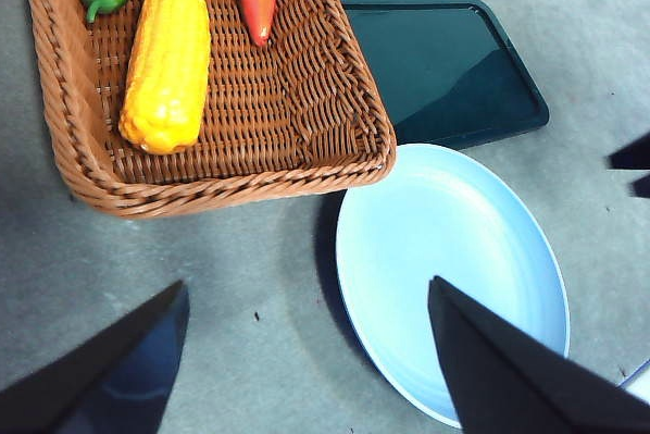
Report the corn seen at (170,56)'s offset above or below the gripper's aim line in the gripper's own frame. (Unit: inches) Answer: 1.4 inches up.
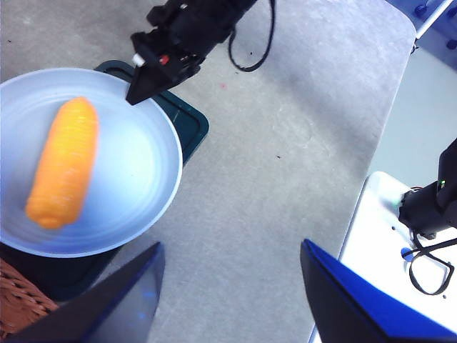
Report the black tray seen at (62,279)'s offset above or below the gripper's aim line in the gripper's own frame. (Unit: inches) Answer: 5.3 inches down.
